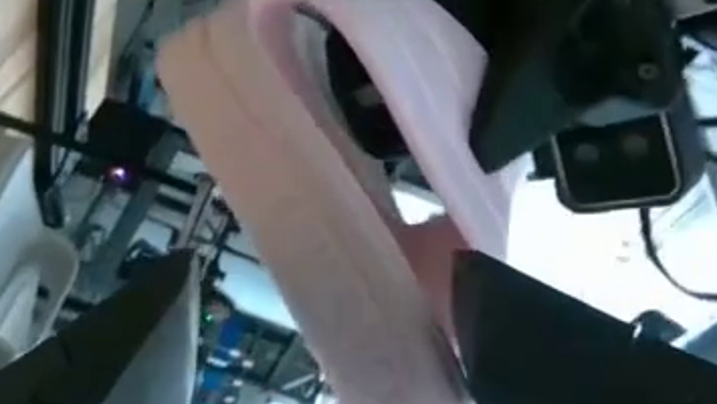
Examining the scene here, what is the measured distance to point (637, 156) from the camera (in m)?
0.261

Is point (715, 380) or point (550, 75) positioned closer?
point (715, 380)

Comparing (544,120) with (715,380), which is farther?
(544,120)

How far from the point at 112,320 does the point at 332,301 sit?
3.9 cm

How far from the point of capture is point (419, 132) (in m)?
0.143

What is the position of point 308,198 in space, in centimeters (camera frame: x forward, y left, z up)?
(10.4, 0.8, 0.1)

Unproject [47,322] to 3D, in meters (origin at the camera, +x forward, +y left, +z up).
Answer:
(0.463, 0.228, -0.088)

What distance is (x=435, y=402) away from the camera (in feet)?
0.360

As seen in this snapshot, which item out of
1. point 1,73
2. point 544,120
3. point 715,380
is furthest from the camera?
point 1,73

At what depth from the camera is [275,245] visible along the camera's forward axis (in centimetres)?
10.5

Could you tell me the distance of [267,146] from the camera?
10.3 centimetres

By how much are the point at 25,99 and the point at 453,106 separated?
48.7 cm

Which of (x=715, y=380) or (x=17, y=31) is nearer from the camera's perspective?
(x=715, y=380)

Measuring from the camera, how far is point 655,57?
20.4 cm

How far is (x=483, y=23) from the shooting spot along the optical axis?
0.719 ft

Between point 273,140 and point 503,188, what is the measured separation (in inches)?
3.93

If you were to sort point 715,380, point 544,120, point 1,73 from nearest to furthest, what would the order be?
point 715,380 → point 544,120 → point 1,73

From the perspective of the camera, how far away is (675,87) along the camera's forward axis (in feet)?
0.684

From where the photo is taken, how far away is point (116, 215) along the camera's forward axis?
3485mm

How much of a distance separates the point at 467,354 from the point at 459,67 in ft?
0.326

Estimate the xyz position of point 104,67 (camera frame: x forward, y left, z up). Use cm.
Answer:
(71.9, 29.2, 15.4)

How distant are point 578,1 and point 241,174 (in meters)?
0.138

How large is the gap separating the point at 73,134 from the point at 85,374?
640mm
